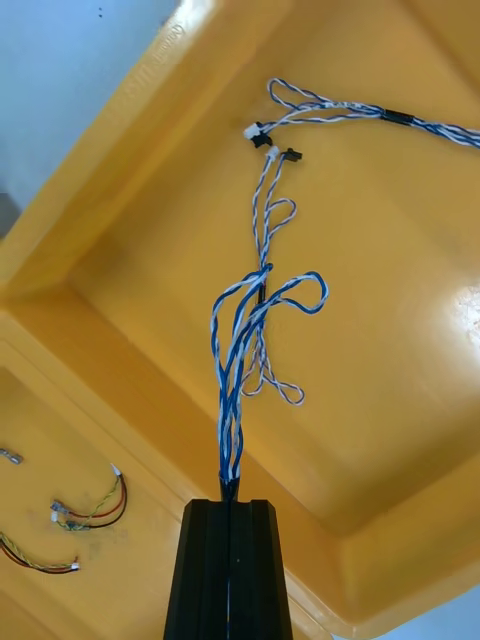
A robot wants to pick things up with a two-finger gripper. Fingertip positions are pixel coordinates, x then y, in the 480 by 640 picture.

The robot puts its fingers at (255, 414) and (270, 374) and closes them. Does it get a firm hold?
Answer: No

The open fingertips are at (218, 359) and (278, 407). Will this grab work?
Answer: Yes

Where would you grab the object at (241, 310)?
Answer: [[212, 432], [273, 322]]

